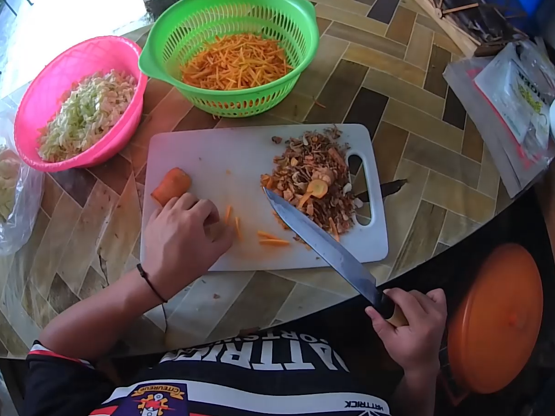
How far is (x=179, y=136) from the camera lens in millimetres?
382

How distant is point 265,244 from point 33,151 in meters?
0.387

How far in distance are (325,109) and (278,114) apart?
77mm

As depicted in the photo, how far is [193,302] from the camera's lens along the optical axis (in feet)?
1.120

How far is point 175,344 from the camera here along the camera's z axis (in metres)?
0.322

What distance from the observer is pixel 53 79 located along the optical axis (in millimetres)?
345

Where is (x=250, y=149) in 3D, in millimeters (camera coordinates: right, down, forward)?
(-37, -82, 388)

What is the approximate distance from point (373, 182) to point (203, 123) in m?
0.265

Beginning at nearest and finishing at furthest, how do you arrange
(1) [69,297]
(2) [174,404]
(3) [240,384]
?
1. (2) [174,404]
2. (3) [240,384]
3. (1) [69,297]

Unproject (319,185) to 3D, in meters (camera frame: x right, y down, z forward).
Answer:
(0.054, -0.028, 0.359)

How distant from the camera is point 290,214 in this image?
0.255 m

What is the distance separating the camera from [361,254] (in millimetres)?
358

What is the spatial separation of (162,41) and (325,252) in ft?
1.117

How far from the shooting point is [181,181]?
1.165 feet

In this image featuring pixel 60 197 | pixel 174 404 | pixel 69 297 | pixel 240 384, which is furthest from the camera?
pixel 60 197

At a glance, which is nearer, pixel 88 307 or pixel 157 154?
pixel 88 307

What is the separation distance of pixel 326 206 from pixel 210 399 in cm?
26.2

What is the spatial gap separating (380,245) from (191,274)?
0.802 feet

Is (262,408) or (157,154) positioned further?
(157,154)

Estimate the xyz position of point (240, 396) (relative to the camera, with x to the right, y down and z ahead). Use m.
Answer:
(-0.023, 0.161, 0.199)

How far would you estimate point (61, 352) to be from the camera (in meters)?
0.217

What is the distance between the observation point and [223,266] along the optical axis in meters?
0.350

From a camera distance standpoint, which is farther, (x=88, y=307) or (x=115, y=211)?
(x=115, y=211)
